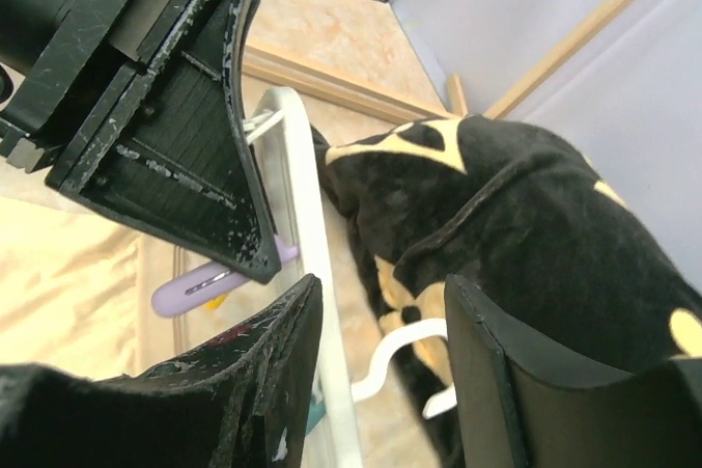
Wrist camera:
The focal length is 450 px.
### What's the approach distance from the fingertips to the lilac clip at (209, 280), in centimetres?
about 2.2 centimetres

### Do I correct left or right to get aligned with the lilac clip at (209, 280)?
left

